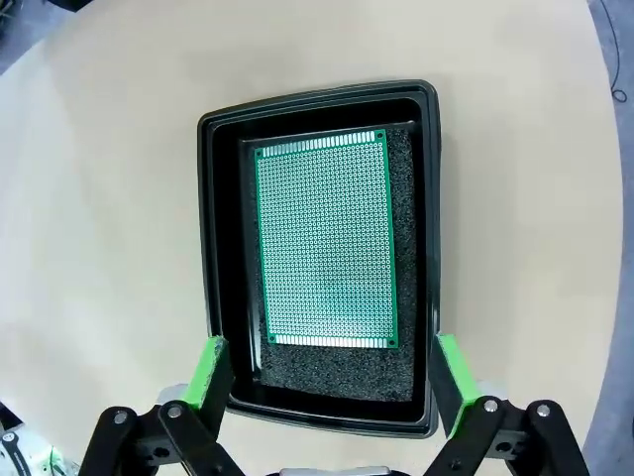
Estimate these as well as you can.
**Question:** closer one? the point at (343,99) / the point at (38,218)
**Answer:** the point at (343,99)

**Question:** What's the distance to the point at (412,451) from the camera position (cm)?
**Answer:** 20.2 centimetres

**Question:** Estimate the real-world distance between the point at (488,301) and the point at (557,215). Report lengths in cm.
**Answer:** 6.3 centimetres

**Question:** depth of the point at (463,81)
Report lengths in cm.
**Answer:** 17.9 centimetres

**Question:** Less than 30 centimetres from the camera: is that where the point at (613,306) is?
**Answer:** yes

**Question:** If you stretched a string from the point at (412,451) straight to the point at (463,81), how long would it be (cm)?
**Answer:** 23.2 centimetres

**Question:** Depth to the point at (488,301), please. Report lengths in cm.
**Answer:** 18.4 centimetres

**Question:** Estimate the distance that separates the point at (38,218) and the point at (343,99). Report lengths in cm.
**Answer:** 37.2 centimetres

